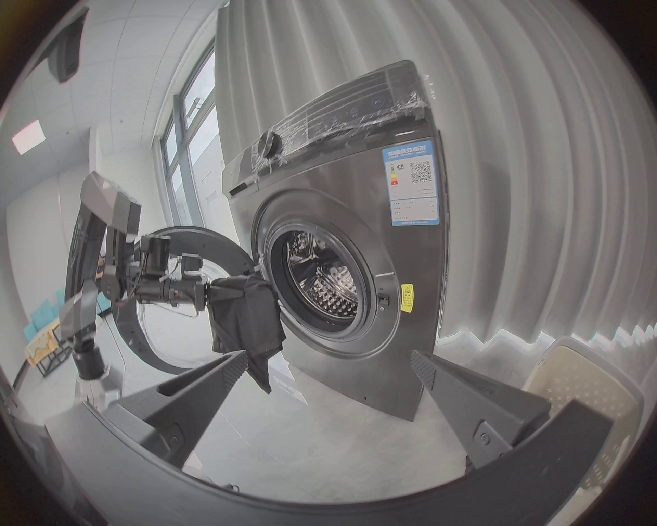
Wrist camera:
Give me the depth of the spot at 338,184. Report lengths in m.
approx. 0.274 m

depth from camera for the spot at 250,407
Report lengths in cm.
approx. 54.0 cm

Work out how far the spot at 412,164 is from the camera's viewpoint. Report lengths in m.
approx. 0.199 m

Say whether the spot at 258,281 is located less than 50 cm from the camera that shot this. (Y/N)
Y

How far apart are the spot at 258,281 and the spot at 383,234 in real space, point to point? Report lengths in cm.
approx. 24.8 cm

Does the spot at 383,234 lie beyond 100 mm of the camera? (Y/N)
Y

